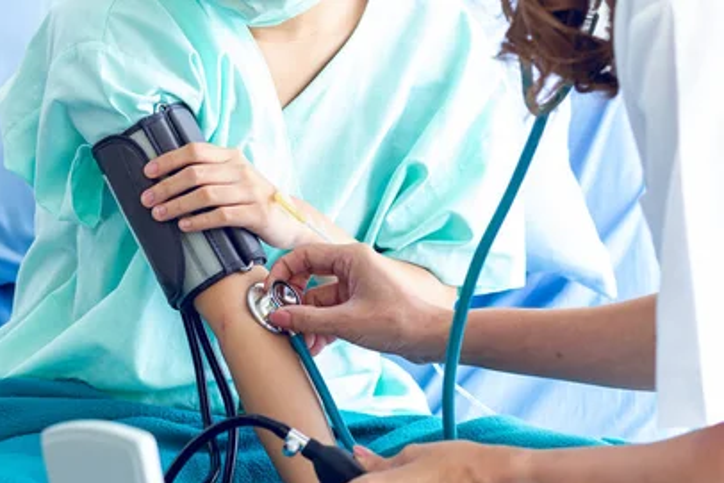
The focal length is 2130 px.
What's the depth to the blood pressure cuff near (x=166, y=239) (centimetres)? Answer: 169 cm
